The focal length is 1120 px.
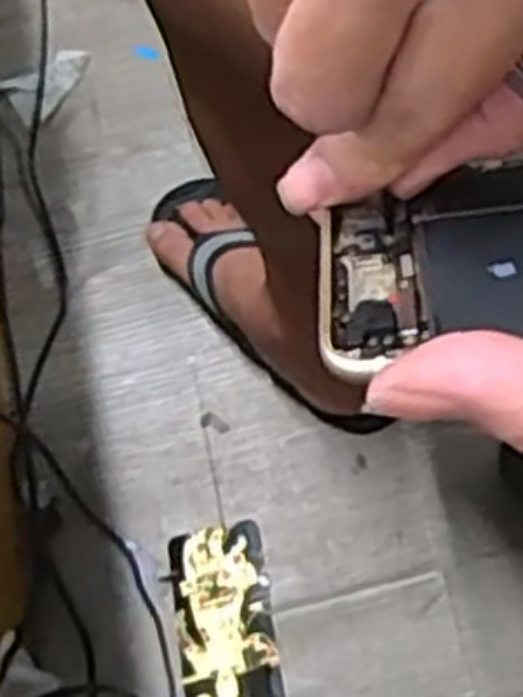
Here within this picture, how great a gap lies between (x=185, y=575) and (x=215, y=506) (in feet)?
0.18

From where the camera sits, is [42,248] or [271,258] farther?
[42,248]

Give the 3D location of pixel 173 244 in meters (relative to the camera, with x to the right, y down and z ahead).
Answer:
(-0.074, -0.088, 0.960)

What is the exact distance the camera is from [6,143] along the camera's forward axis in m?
1.04

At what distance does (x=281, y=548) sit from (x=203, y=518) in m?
0.07

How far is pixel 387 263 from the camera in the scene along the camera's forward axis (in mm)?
252

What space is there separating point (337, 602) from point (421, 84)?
2.255 ft

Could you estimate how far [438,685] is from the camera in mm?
841

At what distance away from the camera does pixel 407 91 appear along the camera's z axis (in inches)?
8.77

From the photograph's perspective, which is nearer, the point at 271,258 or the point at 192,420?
the point at 271,258

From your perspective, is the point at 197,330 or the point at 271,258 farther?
the point at 197,330

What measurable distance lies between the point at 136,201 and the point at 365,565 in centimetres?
37.4

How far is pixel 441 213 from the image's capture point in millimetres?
261

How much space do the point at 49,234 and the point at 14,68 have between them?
0.610ft

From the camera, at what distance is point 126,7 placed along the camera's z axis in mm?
1106

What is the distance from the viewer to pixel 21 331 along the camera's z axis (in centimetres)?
97.4

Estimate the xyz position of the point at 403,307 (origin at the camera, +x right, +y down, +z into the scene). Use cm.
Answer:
(3.0, -0.9, 23.8)

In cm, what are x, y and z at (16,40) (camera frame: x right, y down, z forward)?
(-23.9, -30.0, 109.4)

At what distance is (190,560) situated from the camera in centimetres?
89.0

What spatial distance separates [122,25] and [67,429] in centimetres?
41.3

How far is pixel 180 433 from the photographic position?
930 mm
